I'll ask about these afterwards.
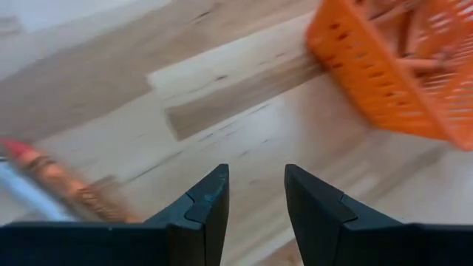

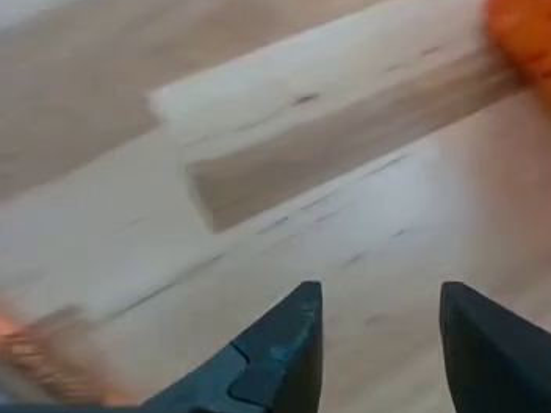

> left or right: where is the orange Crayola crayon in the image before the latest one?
Left
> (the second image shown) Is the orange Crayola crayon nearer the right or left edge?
Left
